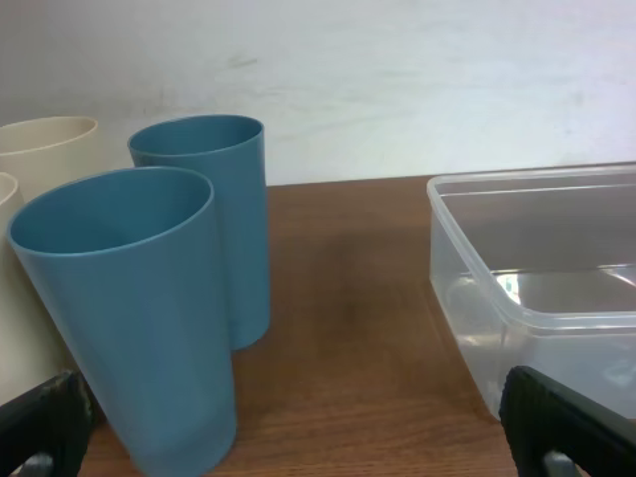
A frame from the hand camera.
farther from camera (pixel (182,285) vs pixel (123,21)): Pixel (123,21).
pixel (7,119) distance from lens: 573 millimetres.
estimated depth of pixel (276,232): 507 millimetres.
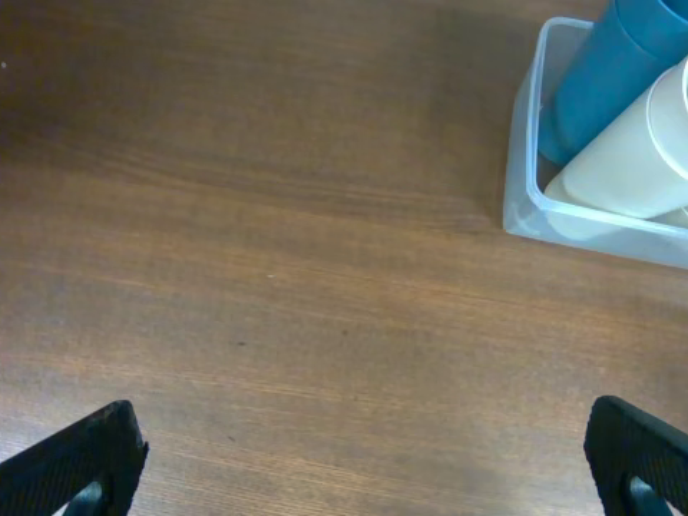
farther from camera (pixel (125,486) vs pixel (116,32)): Pixel (116,32).
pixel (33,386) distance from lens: 402 millimetres.
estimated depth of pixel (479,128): 478 millimetres.
